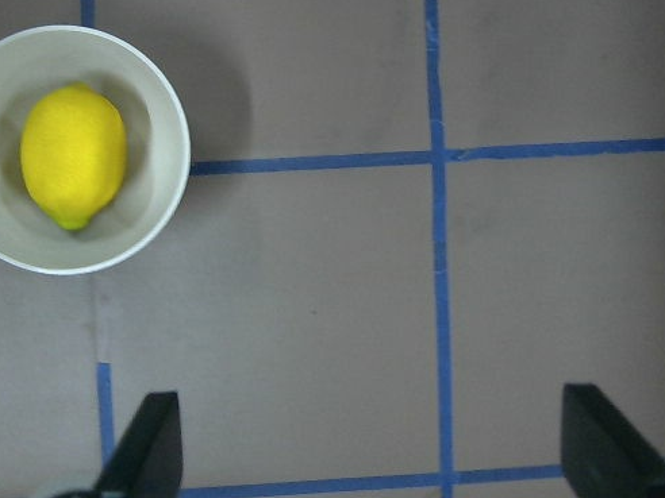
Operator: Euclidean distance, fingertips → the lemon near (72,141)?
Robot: 29.0 centimetres
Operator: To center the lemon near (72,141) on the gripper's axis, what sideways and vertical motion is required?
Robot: 16.5 centimetres left, then 5.3 centimetres up
